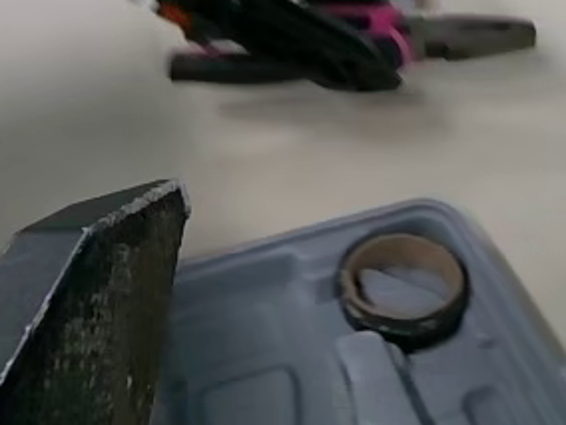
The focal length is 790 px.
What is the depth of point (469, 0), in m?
0.42
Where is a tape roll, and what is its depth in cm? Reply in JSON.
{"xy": [385, 252], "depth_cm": 26.8}
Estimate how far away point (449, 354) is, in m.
0.25
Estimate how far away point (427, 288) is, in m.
0.27
